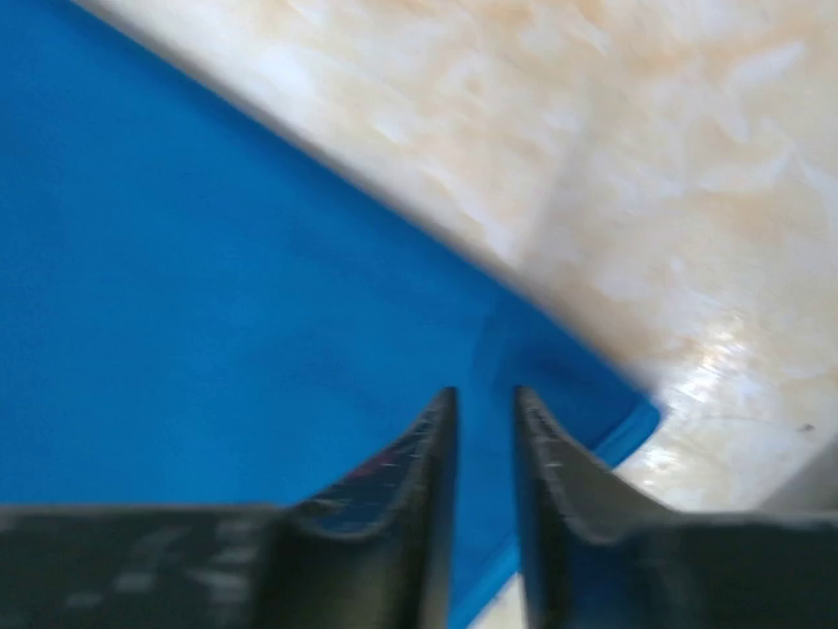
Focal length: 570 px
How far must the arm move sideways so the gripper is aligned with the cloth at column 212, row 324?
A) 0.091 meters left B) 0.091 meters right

A

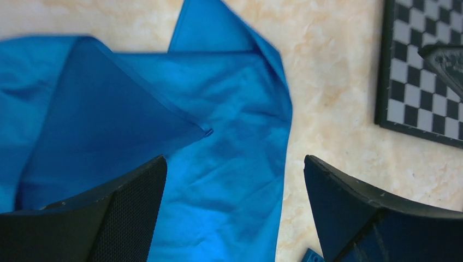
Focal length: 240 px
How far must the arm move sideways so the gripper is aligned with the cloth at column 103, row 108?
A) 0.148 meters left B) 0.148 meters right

A

